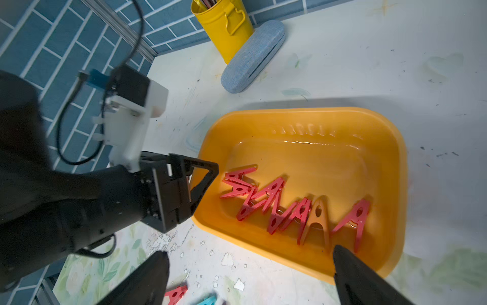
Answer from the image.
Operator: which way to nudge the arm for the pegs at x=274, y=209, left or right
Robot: Right
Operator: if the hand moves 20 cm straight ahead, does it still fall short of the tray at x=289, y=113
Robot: No
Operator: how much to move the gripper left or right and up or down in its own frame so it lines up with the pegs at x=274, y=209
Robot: Right by 4.1 cm and down by 8.6 cm
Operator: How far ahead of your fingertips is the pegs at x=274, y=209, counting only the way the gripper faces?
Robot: 13.0 cm
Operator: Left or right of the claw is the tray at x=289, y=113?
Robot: Right
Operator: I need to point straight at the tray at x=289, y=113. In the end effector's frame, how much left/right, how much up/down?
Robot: Right by 5.8 cm and up by 3.4 cm
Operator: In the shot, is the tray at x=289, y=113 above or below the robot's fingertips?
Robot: Above
